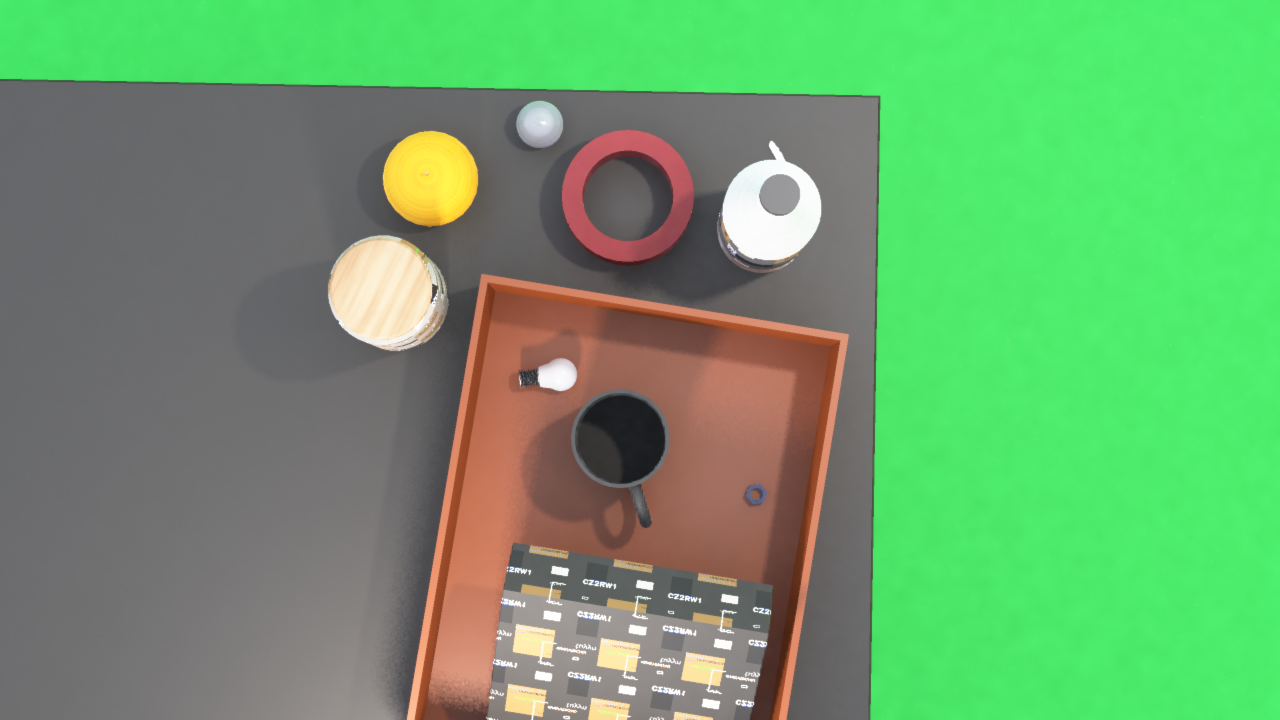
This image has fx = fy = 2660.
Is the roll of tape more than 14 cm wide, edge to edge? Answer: No.
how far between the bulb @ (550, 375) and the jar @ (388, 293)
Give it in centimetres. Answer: 19 cm.
